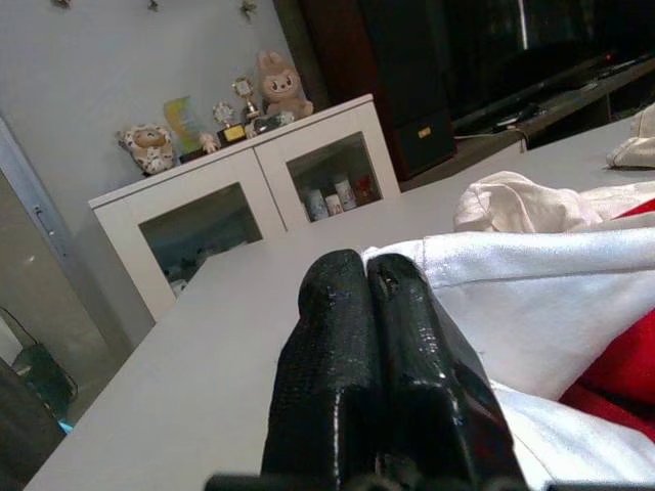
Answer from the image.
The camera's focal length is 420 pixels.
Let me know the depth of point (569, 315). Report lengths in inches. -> 4.1 inches.
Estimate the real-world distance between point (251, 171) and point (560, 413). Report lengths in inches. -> 38.1 inches.
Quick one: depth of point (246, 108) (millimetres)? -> 1329 millimetres.
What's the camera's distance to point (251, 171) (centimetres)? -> 100.7 centimetres.
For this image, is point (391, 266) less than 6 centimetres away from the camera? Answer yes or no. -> No.
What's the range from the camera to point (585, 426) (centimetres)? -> 9.7 centimetres.
